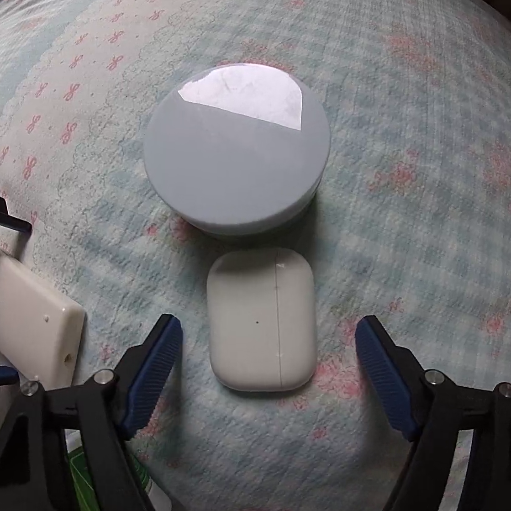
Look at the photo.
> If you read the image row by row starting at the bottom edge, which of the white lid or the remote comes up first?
the remote
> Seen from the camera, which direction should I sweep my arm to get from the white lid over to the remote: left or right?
left
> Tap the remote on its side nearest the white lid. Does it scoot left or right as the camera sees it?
left
